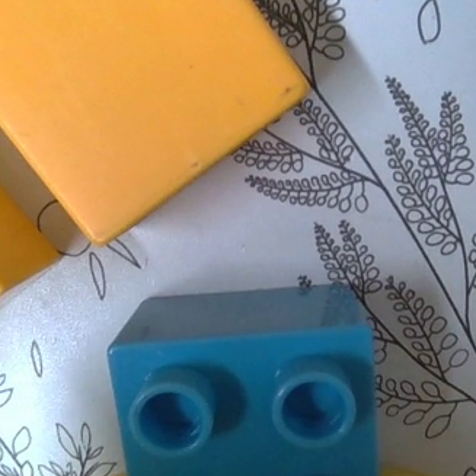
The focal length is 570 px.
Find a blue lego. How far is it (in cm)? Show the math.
Position in the image: (243, 389)
Opposite edges: (128, 468), (378, 455)
Size in pixels = √((378 − 128)² + (468 − 455)²) = 250 px
True size ≈ 3.1 cm
Distance = focal length × true size / size in pixels = 570 × 3.1 / 250 = 7.1 cm
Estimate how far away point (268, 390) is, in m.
0.07
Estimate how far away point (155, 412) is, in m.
0.07
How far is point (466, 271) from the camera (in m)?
0.08
